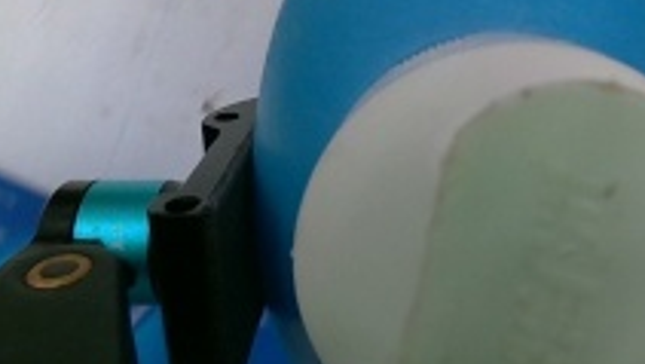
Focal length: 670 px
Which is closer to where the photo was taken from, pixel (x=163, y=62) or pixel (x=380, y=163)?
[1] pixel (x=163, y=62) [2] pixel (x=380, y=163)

2

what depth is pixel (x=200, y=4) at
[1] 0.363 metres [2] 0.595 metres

1

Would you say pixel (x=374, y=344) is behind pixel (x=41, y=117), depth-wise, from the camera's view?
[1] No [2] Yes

1

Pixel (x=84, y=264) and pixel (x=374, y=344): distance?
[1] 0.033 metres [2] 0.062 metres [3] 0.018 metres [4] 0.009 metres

1

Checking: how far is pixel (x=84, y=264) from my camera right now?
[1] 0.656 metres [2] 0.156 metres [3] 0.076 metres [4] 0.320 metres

3

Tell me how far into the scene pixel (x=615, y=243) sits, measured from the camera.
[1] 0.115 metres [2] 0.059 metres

2

